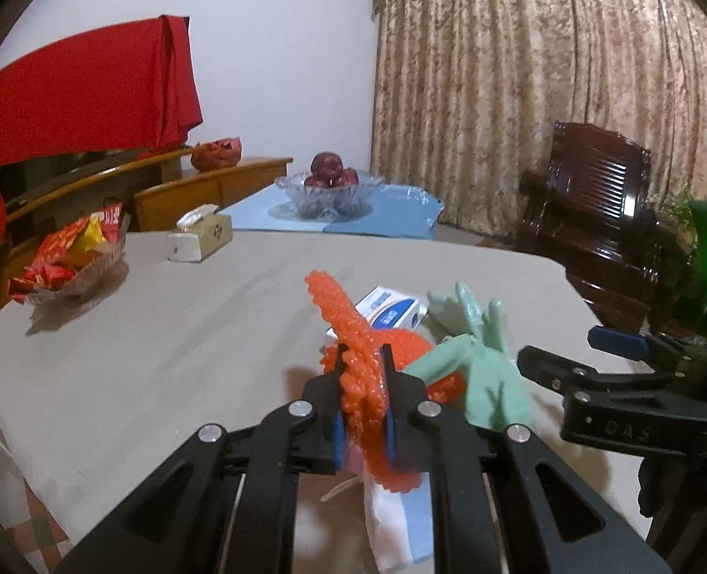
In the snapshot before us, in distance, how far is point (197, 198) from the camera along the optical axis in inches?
43.19

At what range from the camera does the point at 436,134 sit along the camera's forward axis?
201.9 cm

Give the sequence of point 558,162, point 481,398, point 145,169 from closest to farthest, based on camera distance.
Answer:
1. point 481,398
2. point 145,169
3. point 558,162

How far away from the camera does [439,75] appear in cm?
177.7

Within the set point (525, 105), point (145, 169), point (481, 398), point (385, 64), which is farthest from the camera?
point (385, 64)

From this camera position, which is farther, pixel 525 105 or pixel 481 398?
pixel 525 105

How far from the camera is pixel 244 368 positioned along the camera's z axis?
10.32 inches

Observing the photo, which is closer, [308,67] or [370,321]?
[370,321]

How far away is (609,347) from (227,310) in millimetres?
403

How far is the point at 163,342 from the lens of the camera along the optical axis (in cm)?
28.8

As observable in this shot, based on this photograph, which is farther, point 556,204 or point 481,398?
point 556,204

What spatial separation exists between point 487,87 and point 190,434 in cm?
240.1

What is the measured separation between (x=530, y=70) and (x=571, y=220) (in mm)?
1106

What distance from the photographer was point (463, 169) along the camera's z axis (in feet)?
6.602

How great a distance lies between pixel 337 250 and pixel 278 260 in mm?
104

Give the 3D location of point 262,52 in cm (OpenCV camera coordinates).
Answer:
(-58.0, -143.8, 130.2)

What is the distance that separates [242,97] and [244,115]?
0.364ft

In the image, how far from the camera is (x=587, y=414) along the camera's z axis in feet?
0.246

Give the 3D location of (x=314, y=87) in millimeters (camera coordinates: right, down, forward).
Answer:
(-291, -1425, 1735)

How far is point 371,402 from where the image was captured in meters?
0.083

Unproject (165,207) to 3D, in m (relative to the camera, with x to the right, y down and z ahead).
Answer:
(-0.777, -0.325, 0.994)

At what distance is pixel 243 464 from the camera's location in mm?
64

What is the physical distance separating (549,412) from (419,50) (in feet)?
8.552
